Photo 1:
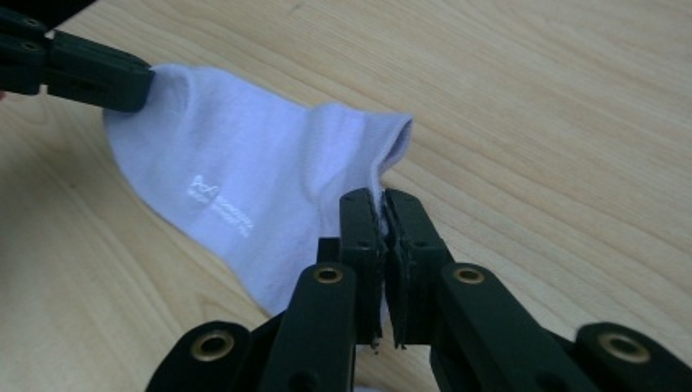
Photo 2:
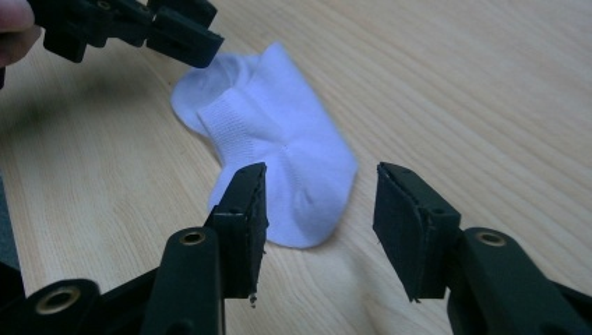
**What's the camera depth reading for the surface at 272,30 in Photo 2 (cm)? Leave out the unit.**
24.0

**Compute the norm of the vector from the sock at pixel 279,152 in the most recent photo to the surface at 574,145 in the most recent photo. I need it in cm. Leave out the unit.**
16.0

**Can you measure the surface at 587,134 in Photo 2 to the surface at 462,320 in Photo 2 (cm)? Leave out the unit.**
16.8

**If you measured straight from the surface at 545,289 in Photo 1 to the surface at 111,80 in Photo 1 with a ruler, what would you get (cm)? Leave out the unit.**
20.7

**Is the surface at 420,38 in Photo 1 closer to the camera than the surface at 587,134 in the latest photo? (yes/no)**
no

